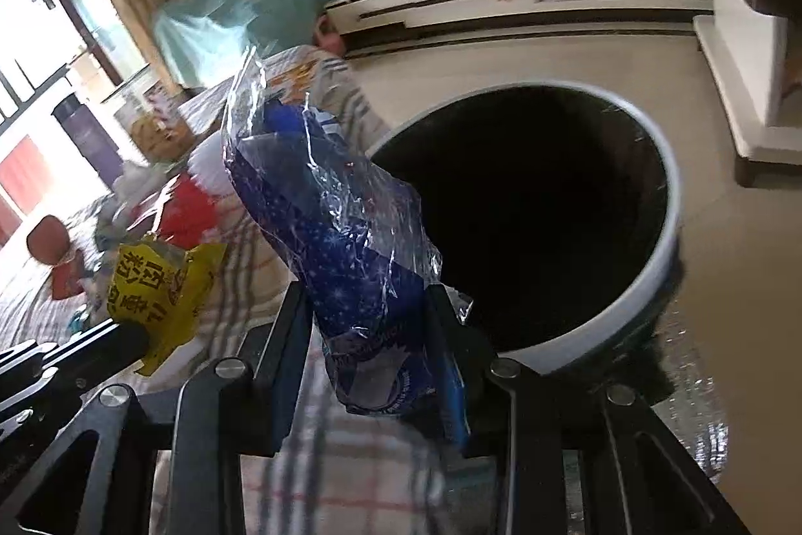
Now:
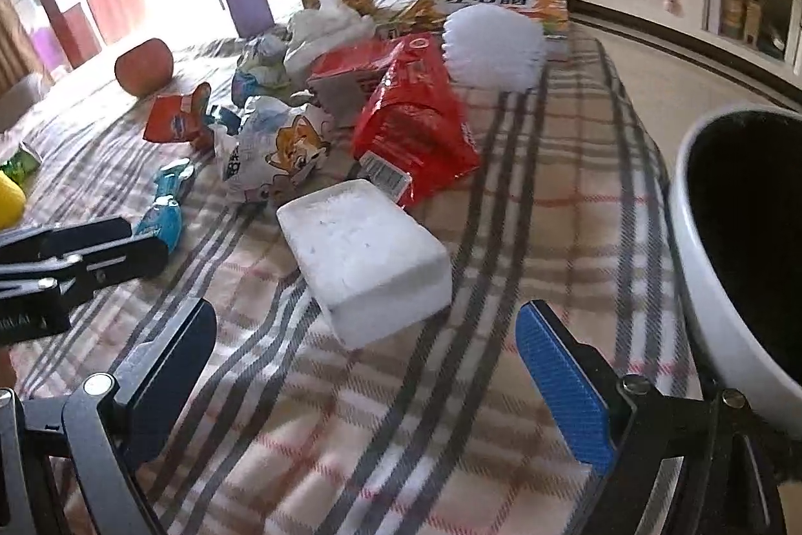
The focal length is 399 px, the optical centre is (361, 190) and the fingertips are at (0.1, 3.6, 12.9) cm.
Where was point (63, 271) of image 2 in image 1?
[39, 395]
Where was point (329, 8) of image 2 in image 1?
[132, 172]
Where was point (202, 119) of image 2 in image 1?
[84, 276]
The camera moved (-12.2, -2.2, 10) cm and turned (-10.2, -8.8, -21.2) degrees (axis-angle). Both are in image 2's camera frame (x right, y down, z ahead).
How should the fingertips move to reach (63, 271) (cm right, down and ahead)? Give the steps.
Same point in image 1: (39, 395)
Lens distortion: too large to triangulate
Depth by eye ≈ 12.4 cm
Right of the camera ≈ -11.9 cm
Down from the camera ≈ 3.2 cm
Offset = (right, down, depth) - fingertips = (-11.9, 3.2, 12.4) - (0.1, 3.6, 12.9) = (-12.0, -0.4, -0.5) cm
Between the fingers? no
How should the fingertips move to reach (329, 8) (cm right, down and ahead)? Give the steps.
Same point in image 1: (132, 172)
Lens distortion: too large to triangulate
Depth by eye ≈ 27.4 cm
Right of the camera ≈ -2.4 cm
Down from the camera ≈ -13.5 cm
Offset = (right, down, depth) - fingertips = (-2.4, -13.5, 27.4) - (0.1, 3.6, 12.9) = (-2.5, -17.1, 14.5) cm
Between the fingers? no
